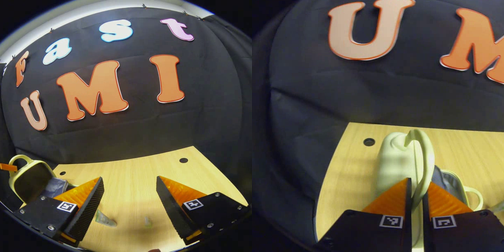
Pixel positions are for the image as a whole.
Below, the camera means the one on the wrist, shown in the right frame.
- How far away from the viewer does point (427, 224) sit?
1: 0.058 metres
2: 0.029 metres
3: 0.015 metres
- 1
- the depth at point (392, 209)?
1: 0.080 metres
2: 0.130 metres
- 1
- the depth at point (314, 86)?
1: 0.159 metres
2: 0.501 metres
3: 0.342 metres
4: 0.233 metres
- 2
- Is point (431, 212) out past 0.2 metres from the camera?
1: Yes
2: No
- 2
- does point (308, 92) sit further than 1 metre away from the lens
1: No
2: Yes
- 1
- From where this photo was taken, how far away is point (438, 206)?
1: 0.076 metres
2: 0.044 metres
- 1
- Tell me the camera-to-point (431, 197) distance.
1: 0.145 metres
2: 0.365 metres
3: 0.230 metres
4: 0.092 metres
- 4
